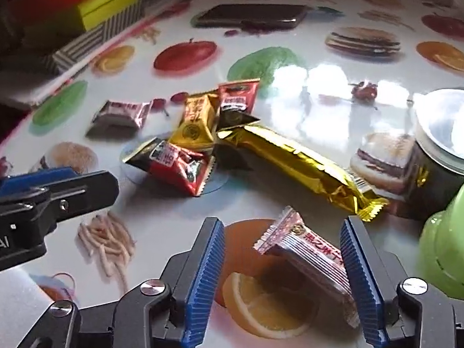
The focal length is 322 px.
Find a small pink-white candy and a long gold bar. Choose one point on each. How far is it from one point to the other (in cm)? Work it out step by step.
Small pink-white candy: at (312, 253), depth ≈ 16.2 cm
Long gold bar: at (302, 167), depth ≈ 20.8 cm
Gap in the image plane ≈ 4.3 cm
Depth gap = 20.8 − 16.2 = 4.6 cm
Straight-line distance = √(gap in the image plane² + depth gap²) = √(4.3² + 4.6²) = 6.3 cm
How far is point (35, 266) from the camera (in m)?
0.18
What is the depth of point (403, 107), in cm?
27.5
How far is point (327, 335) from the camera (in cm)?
14.5
